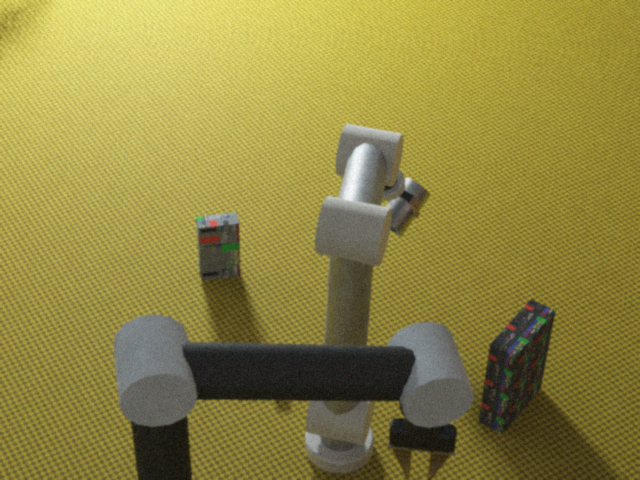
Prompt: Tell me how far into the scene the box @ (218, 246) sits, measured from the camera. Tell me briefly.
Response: I'd estimate 295 cm.

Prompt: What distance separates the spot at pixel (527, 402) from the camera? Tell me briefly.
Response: Roughly 274 cm.

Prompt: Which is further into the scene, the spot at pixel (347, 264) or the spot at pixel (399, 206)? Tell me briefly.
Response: The spot at pixel (399, 206) is deeper.

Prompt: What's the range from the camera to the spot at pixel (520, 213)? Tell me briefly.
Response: Somewhere near 321 cm.

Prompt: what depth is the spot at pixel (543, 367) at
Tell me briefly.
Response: 273 cm, roughly.

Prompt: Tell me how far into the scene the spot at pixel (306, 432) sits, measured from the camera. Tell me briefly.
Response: 264 cm, roughly.

